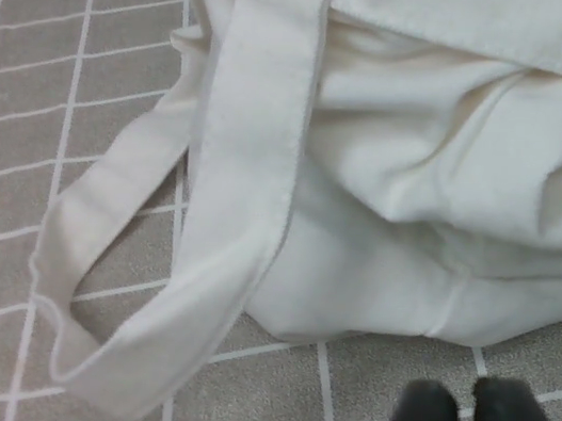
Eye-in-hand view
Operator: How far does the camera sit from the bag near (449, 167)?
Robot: 22.4 centimeters.
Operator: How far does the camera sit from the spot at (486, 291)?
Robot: 27.3 centimeters.
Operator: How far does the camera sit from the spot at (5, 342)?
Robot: 35.3 centimeters.
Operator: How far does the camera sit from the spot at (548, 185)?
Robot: 22.7 centimeters.
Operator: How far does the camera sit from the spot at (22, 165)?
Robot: 42.8 centimeters.
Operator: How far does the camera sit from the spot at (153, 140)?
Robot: 41.3 centimeters.
